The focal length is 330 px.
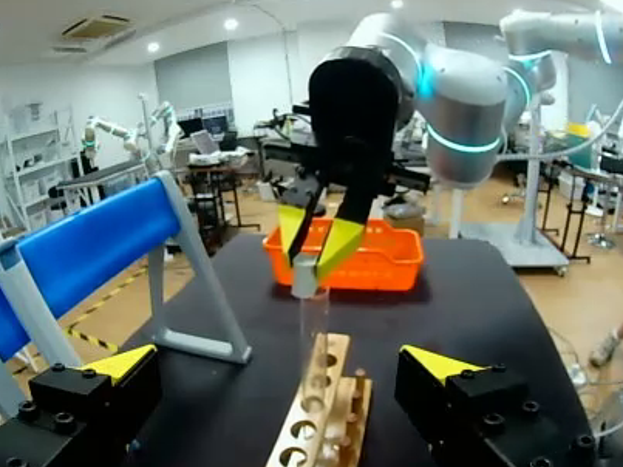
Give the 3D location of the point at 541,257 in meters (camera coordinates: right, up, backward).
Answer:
(1.684, -0.174, -1.957)

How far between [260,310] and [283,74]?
534.6 centimetres

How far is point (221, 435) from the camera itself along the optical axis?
1.041 ft

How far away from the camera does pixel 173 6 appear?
2.998 metres

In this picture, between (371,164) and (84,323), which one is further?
(84,323)

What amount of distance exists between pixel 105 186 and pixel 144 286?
3.429 metres

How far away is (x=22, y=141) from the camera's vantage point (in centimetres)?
302.5

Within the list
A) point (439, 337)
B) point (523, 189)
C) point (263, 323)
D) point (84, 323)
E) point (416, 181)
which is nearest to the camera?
point (416, 181)

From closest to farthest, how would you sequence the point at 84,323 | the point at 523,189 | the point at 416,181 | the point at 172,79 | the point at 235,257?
the point at 416,181, the point at 235,257, the point at 84,323, the point at 523,189, the point at 172,79

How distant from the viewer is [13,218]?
3.128 m

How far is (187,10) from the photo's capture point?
321.6 centimetres

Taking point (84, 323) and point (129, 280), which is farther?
point (129, 280)

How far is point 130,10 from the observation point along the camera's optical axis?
8.803 feet

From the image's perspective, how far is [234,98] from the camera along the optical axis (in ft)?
17.651

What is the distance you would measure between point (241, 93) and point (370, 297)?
18.282 ft

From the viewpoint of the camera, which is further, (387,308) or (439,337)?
(387,308)

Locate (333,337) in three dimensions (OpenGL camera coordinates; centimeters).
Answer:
(2.6, -11.7, -35.7)

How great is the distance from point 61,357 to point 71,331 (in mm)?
1989

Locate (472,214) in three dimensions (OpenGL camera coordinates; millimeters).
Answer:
(1694, 196, -3160)

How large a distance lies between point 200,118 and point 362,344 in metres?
5.948

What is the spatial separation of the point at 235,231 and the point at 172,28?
3105mm

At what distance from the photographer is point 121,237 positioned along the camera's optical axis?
0.280 metres

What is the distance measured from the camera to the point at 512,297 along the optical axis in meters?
0.530
